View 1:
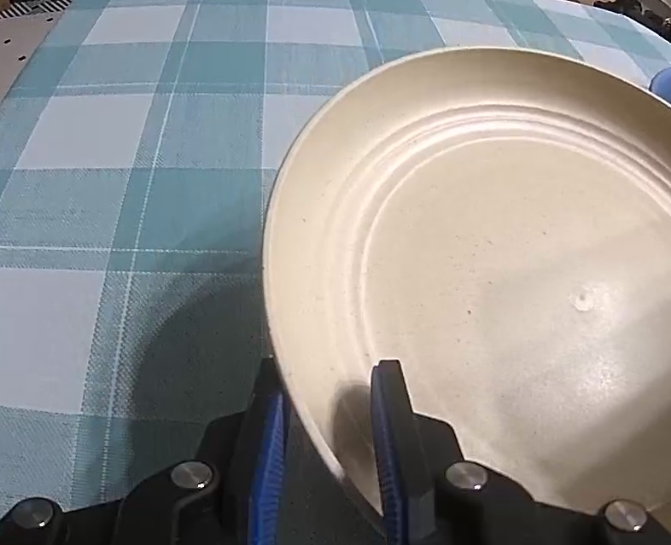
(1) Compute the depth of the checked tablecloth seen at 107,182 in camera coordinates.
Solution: 31.9 centimeters
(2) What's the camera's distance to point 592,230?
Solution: 21.3 centimeters
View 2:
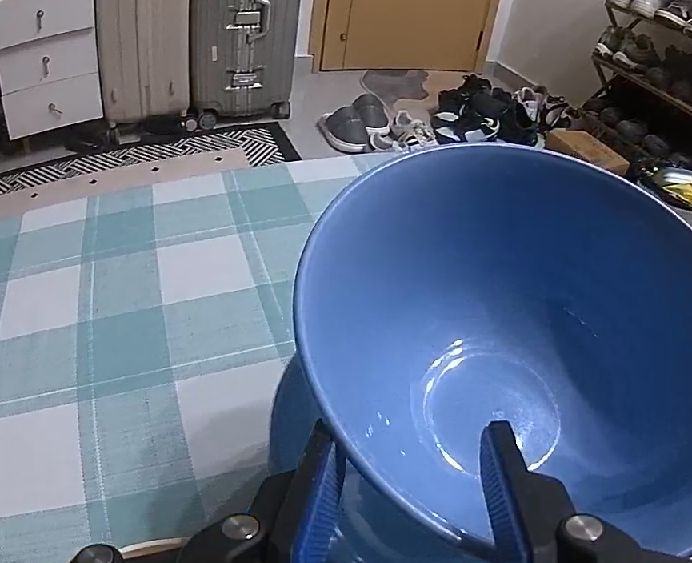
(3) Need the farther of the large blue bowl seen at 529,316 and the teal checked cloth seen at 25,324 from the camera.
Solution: the teal checked cloth
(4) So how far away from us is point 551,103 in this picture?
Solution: 214.3 centimeters
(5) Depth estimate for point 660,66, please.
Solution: 152.3 centimeters
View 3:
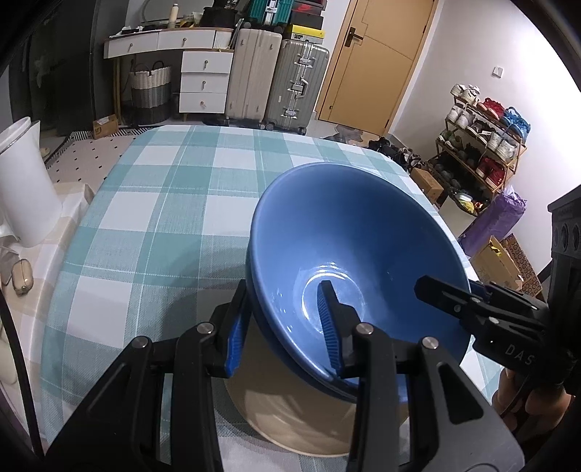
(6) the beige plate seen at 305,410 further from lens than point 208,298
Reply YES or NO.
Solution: NO
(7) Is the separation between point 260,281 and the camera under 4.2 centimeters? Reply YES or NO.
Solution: NO
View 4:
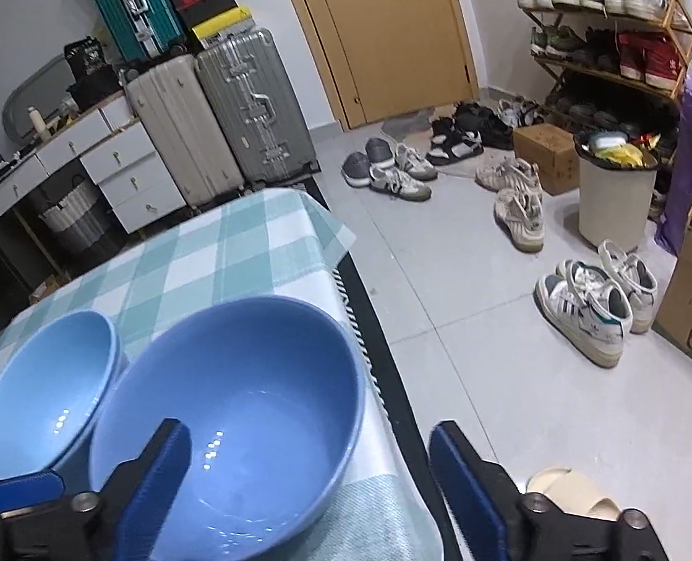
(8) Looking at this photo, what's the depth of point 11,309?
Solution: 178.6 centimeters
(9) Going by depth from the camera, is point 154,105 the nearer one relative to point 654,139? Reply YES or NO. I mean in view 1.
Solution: NO
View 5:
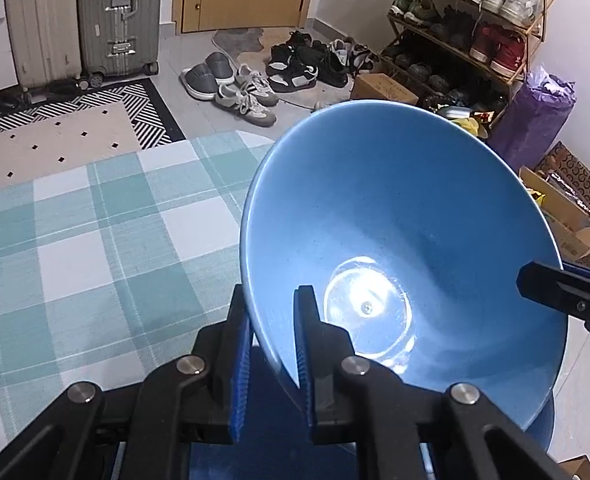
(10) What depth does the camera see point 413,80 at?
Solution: 168.4 centimeters
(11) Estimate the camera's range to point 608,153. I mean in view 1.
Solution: 23.3 centimeters
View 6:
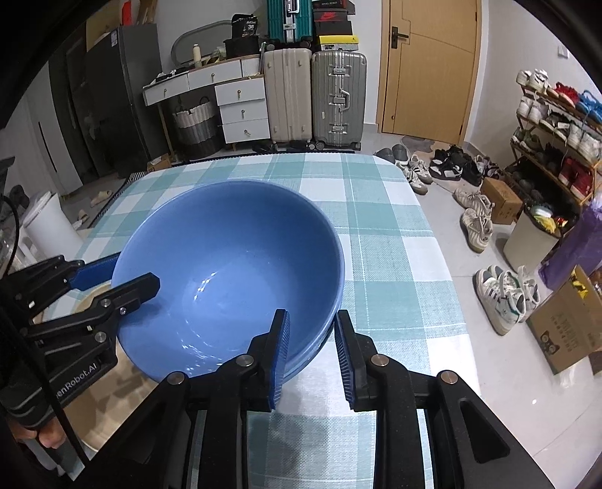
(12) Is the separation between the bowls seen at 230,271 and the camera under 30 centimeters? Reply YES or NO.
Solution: YES
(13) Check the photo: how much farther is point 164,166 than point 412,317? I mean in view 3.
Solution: 22.0 centimeters
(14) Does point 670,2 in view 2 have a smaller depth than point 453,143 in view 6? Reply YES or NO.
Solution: YES
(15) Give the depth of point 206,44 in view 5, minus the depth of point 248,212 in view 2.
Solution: 149.6 centimeters
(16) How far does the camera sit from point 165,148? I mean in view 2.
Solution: 176.3 centimeters
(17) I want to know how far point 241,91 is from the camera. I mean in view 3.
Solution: 161.1 centimeters
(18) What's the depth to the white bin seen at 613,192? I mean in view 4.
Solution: 85.7 centimeters
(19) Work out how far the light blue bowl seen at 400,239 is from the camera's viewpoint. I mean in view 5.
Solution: 24.1 centimeters
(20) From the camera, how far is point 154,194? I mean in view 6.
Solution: 45.5 centimeters
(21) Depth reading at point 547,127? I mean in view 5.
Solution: 126.6 centimeters
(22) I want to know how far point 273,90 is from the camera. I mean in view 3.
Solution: 166.0 centimeters
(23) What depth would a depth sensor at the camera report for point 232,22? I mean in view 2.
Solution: 165.9 centimeters
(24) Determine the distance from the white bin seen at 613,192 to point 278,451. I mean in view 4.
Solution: 108.3 centimeters
